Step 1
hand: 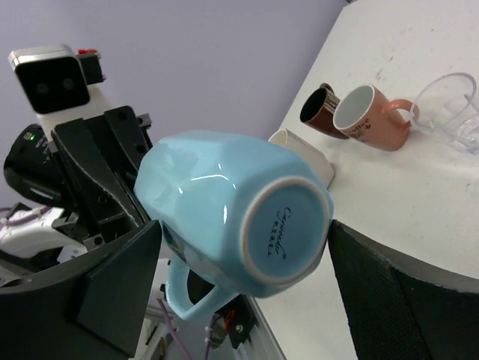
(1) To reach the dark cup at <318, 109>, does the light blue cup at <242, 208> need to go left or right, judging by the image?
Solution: right
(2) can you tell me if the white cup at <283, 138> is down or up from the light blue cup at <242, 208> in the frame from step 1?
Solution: up
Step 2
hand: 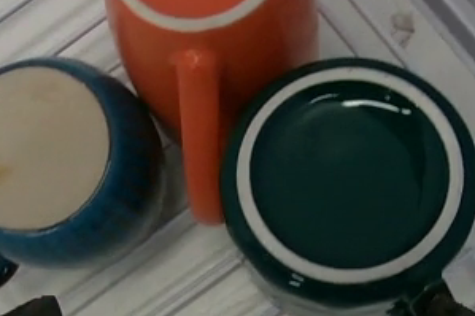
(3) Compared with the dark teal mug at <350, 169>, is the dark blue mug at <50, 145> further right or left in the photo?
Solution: left
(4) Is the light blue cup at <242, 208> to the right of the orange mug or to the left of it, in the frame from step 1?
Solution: left
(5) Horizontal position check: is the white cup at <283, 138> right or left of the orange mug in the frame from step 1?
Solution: left
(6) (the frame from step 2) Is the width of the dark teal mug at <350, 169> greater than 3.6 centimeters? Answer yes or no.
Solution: Yes
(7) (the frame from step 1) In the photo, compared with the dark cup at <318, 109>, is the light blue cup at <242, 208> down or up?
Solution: down
